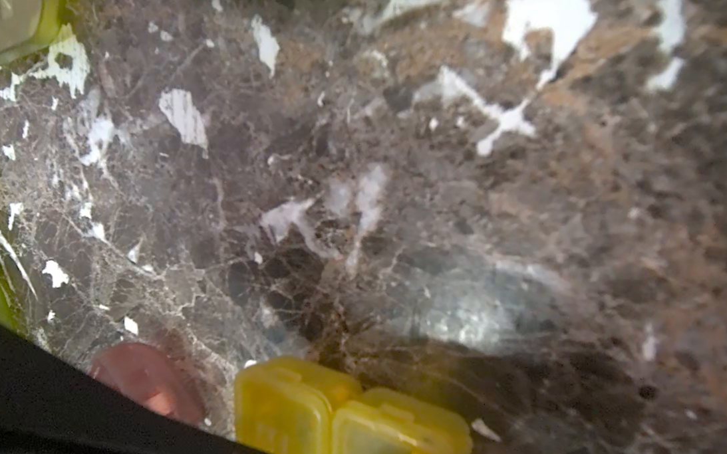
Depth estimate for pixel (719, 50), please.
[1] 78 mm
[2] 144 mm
[1]
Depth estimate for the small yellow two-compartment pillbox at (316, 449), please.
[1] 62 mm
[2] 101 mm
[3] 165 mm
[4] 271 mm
[2]
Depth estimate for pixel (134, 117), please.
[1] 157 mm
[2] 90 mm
[1]
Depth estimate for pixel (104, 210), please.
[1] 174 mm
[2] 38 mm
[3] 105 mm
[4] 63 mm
[1]
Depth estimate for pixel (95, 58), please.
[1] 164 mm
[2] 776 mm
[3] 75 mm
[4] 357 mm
[1]
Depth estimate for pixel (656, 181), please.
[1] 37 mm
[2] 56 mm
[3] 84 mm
[3]
